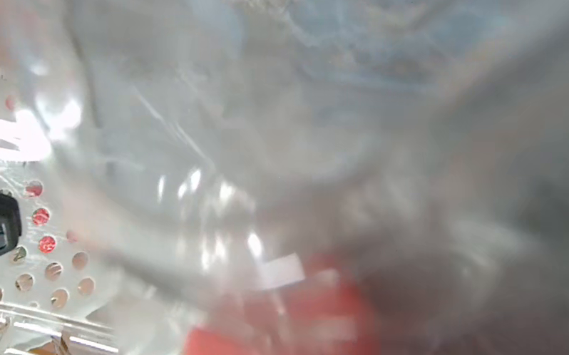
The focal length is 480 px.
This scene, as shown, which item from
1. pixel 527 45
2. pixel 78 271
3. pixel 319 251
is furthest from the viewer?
pixel 78 271

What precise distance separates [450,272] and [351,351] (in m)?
0.038

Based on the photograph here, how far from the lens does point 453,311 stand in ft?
0.319

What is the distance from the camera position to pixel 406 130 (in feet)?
0.306

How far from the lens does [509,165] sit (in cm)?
8.0

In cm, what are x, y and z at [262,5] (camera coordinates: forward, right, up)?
(11.5, -0.6, 4.0)

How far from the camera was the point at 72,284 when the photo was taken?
243 mm

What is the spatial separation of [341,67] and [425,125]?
22 millimetres

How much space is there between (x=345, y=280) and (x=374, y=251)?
14 mm

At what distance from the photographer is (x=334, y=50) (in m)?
0.102

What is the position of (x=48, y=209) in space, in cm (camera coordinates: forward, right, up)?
(23.3, -12.0, -1.5)

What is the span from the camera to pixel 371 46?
0.307ft

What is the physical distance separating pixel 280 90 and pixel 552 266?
66 mm

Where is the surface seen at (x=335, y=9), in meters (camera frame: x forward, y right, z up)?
(0.098, 0.010, 0.032)

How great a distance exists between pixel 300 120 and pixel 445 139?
0.125ft

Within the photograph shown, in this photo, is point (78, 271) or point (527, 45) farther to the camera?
point (78, 271)

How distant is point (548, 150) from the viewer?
0.075m

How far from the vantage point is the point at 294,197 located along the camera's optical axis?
127 millimetres

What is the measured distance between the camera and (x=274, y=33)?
115 millimetres

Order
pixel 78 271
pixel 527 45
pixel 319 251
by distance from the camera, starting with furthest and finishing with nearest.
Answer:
1. pixel 78 271
2. pixel 319 251
3. pixel 527 45

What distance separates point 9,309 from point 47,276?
0.022 metres
